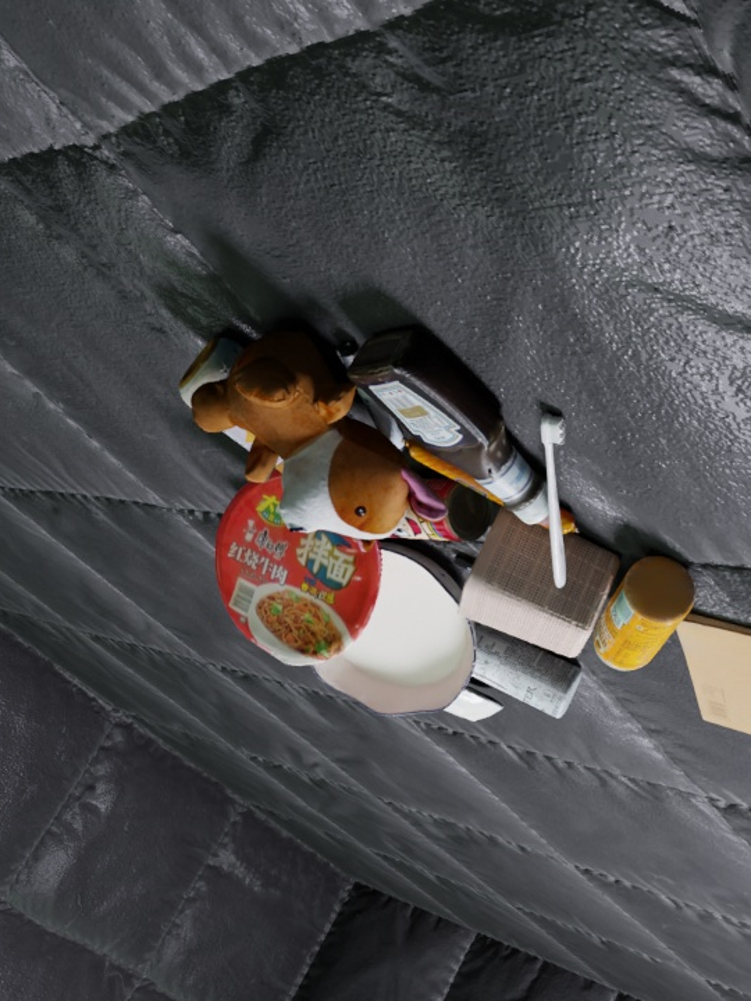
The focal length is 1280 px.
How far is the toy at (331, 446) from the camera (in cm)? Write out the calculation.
Edge pixels: (244, 348), (388, 537)
Real size ≈ 18.9 cm
Apparent size = √((388 - 244)² + (537 - 348)²) = 238 px
Depth = focal length × real size / apparent size = 1280 × 18.9 / 238 = 101.6 cm
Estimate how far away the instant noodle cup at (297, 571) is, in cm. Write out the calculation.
Edge pixels: (217, 527), (366, 625)
Real size ≈ 17.5 cm
Apparent size = √((366 - 217)² + (625 - 527)²) = 178 px
Depth = focal length × real size / apparent size = 1280 × 17.5 / 178 = 125.8 cm
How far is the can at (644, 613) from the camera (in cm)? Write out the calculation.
Edge pixels: (677, 561), (611, 668)
Real size ≈ 10.6 cm
Apparent size = √((677 - 611)² + (668 - 561)²) = 126 px
Depth = focal length × real size / apparent size = 1280 × 10.6 / 126 = 107.7 cm
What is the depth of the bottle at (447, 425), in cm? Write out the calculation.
Edge pixels: (367, 339), (546, 519)
Real size ≈ 19.3 cm
Apparent size = √((546 - 367)² + (519 - 339)²) = 254 px
Depth = focal length × real size / apparent size = 1280 × 19.3 / 254 = 97.3 cm
